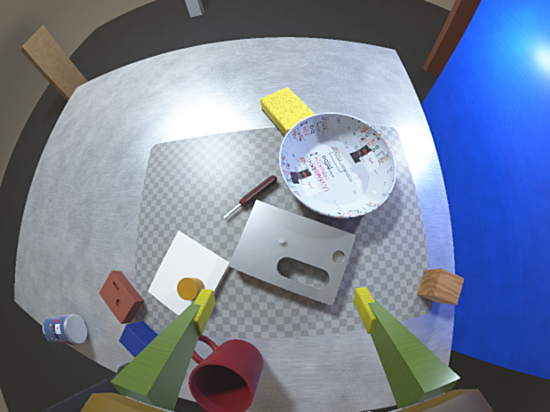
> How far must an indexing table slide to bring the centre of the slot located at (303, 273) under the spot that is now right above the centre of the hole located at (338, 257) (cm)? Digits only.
5.4
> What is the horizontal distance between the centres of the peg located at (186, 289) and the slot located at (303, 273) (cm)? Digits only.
16.7
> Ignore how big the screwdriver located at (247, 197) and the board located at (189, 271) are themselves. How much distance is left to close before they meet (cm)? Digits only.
5.6
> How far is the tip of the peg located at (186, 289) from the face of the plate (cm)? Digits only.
2.9
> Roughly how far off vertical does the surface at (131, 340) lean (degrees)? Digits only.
90
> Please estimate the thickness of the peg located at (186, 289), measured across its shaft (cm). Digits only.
3.4
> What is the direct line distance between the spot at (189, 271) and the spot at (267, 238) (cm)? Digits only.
13.7
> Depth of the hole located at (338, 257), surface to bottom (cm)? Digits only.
0.9
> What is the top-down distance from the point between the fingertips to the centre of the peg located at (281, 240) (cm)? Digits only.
6.2
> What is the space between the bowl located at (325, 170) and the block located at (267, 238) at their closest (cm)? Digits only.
1.2
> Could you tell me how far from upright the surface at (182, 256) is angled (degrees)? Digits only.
90
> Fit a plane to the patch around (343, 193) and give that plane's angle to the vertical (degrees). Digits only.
90
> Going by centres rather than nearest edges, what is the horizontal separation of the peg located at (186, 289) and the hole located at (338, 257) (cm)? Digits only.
22.0
